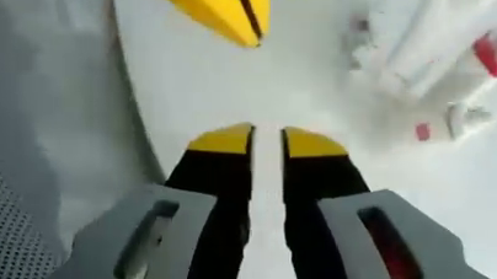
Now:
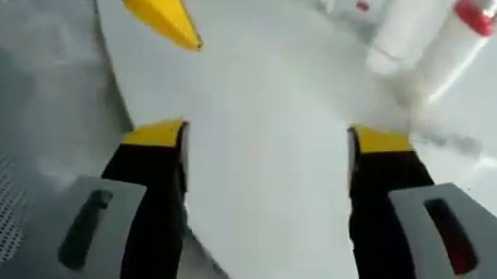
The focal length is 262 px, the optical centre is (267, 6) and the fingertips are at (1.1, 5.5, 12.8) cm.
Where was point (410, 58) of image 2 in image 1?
[422, 87]
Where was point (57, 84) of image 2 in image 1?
[62, 56]
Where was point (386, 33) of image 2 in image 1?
[403, 60]
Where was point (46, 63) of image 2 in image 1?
[53, 33]
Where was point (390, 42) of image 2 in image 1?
[405, 69]
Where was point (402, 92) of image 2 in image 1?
[411, 121]
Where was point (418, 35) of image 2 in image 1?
[434, 66]
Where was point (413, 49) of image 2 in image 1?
[427, 80]
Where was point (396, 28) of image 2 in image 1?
[413, 57]
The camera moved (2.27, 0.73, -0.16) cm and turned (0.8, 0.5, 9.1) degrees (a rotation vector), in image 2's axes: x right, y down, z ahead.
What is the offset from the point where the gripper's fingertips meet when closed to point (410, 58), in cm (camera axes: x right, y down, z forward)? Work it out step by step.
In image 1: (422, 87)
Lens distortion: too large to triangulate
Depth ≈ 22.5 cm
Right of the camera ≈ 14.0 cm
Down from the camera ≈ 5.1 cm
Offset = (right, down, depth) − fingertips = (14.0, 5.1, 22.5) − (1.1, 5.5, 12.8) = (12.9, -0.4, 9.7) cm
Would the fingertips close on that exact spot? no
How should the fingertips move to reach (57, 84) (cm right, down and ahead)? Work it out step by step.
In image 1: (62, 56)
Lens distortion: too large to triangulate
Depth ≈ 19.7 cm
Right of the camera ≈ -21.8 cm
Down from the camera ≈ 8.1 cm
Offset = (right, down, depth) − fingertips = (-21.8, 8.1, 19.7) − (1.1, 5.5, 12.8) = (-22.9, 2.6, 6.9) cm
Would the fingertips close on that exact spot? no
